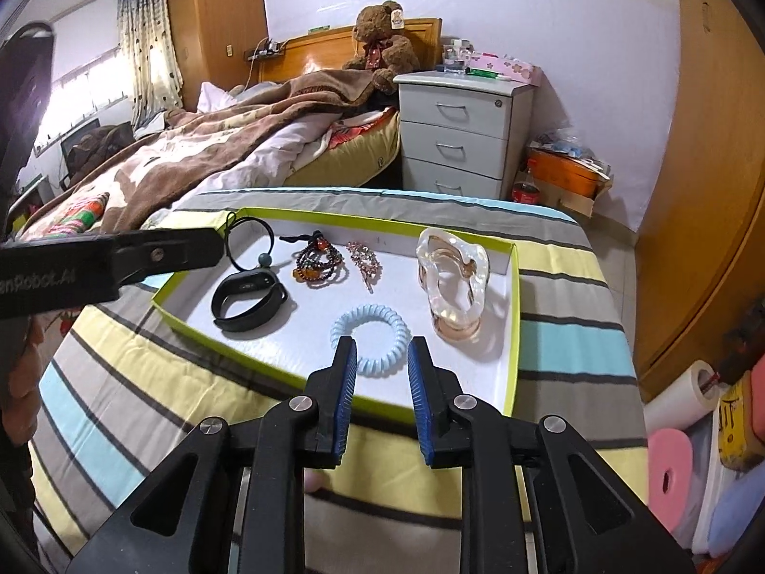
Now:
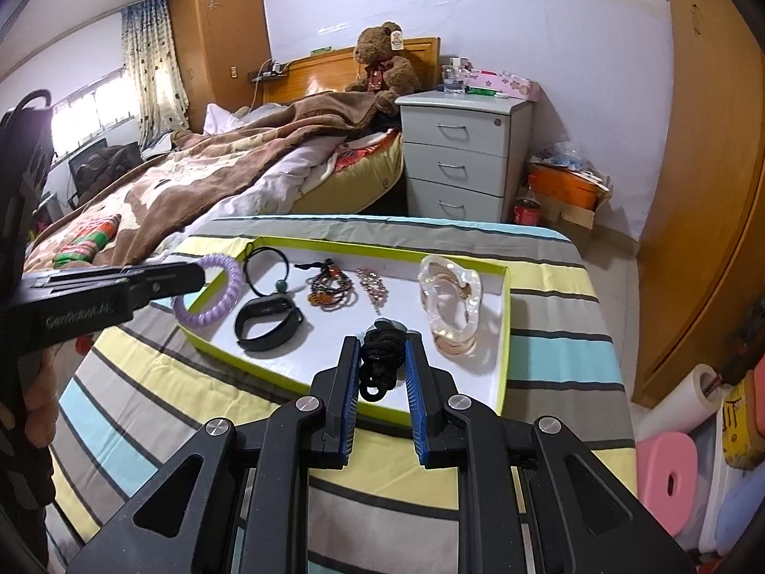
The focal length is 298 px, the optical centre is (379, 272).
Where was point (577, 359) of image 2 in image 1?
[589, 348]
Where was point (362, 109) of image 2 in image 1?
[359, 87]
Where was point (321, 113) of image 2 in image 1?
[317, 89]
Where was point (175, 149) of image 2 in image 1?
[168, 127]
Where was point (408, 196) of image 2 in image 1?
[404, 175]
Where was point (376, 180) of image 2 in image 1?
[371, 158]
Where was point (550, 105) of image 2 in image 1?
[551, 90]
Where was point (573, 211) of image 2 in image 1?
[572, 198]
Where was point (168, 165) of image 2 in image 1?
[160, 143]
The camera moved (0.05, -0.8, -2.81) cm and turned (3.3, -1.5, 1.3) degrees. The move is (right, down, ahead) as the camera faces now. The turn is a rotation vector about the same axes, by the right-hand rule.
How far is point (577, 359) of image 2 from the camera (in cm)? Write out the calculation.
Match in image 1: (589, 348)
Lens distortion: too large to triangulate
Depth ≈ 20.1 cm
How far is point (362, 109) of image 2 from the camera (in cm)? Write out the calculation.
Match in image 1: (359, 87)
Lens distortion: too large to triangulate
Depth ≈ 105.9 cm
